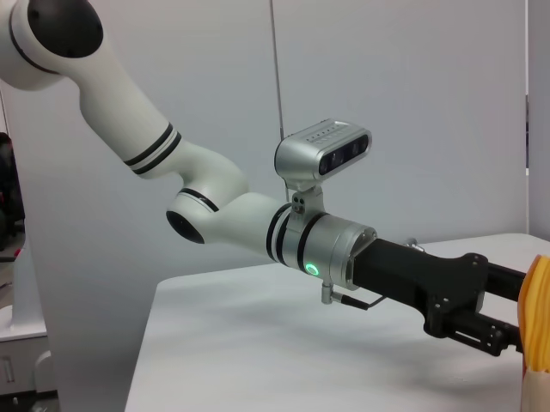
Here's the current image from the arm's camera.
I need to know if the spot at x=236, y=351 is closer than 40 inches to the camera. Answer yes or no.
yes
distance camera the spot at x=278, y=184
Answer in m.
0.818 meters
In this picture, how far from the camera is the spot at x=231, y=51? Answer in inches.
30.2 inches
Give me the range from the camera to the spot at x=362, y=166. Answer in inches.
32.9 inches
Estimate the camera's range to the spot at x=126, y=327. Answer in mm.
833 millimeters
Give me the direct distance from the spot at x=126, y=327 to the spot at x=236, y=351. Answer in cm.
33.2 centimeters
